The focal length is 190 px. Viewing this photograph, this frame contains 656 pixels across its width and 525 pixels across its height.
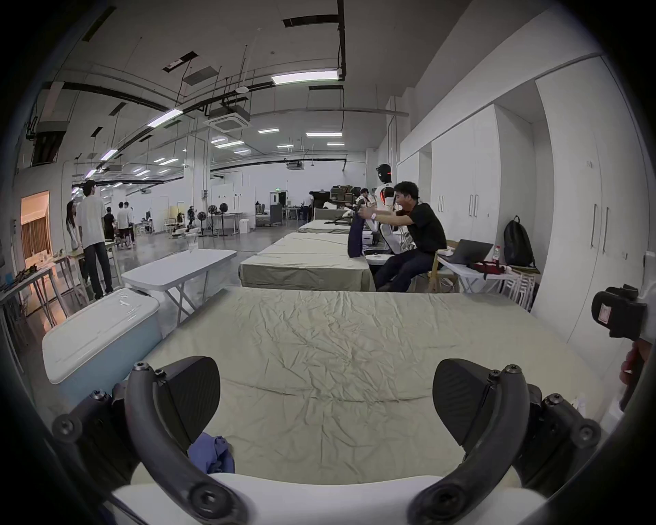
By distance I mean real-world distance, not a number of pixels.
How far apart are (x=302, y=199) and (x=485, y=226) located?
6.74m

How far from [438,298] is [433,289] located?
68.6 centimetres

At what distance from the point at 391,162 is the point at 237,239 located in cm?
557.8

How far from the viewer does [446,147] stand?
7.462 ft

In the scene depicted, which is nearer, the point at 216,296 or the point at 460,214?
the point at 216,296

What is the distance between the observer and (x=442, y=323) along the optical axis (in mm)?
803

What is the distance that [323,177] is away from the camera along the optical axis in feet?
23.77

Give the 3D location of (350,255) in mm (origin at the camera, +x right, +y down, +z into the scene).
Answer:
(216, -86, 1902)

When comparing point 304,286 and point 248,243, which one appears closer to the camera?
point 304,286

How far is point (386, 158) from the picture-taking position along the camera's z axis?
6.54 metres

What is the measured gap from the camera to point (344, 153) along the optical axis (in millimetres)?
7072

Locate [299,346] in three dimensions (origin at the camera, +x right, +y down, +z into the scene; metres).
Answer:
(-0.105, 0.309, 0.678)

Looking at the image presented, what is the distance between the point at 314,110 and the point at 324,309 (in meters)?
6.57

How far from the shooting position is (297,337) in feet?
2.39

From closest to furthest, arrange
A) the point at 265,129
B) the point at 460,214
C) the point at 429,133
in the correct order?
1. the point at 460,214
2. the point at 429,133
3. the point at 265,129

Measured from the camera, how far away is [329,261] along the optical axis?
1753 millimetres

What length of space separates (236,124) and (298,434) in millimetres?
5821

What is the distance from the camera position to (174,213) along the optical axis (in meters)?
6.39

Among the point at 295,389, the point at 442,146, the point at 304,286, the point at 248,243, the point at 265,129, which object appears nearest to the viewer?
the point at 295,389

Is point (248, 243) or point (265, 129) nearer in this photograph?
point (248, 243)

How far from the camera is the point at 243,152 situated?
674.1 centimetres

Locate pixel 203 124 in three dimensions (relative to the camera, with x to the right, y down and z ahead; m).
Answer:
(-4.984, -5.579, 5.391)

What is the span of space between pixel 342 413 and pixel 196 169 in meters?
9.01
